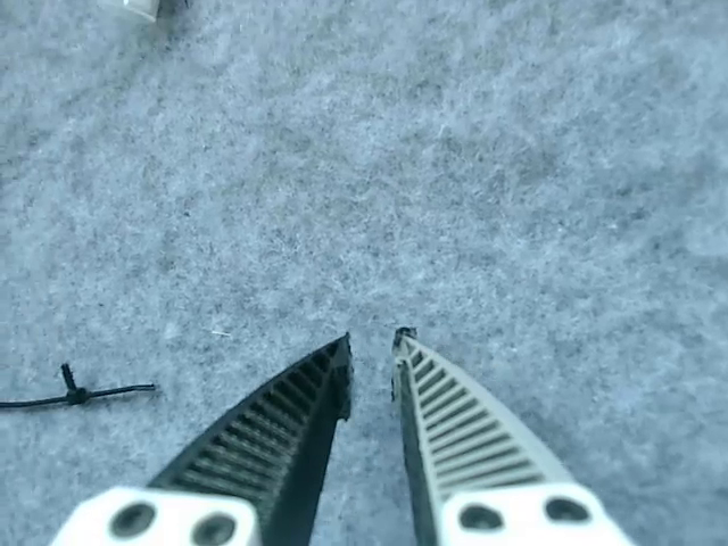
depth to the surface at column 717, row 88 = 10.9cm.
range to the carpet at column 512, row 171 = 12.5cm.
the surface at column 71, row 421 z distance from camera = 17.7cm.
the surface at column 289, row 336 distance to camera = 14.6cm.
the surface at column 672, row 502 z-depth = 11.1cm.
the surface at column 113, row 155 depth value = 17.2cm.
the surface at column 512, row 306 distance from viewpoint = 12.4cm.
